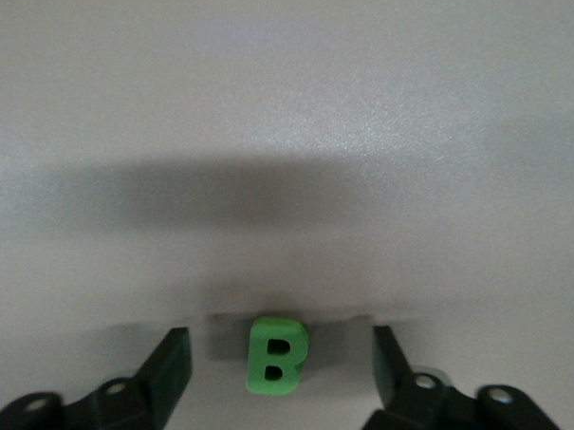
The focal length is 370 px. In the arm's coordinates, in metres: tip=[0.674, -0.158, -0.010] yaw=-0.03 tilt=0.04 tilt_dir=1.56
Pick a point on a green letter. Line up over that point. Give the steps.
Green letter: pixel (279, 340)
Where the gripper would land: (281, 337)
Offset right in the picture ≈ 0.000 m
Offset up in the picture ≈ 0.001 m
Picture right, in the arm's axes = (cos(yaw), sin(yaw)) = (cos(-0.03), sin(-0.03)) = (1.000, -0.030)
Picture up, in the arm's axes = (-sin(yaw), cos(yaw)) = (0.030, 1.000)
Move = offset right × picture right + offset up × picture up = 0.000 × (1.000, -0.030) + 0.001 × (0.030, 1.000) = (0.000, 0.001) m
Target = tip + move = (0.674, -0.158) + (0.000, 0.001) = (0.674, -0.157) m
Distance to move = √(0.000² + 0.001²) = 0.001 m
Already lined up (within 0.02 m)? 0.001 < 0.02, so yes
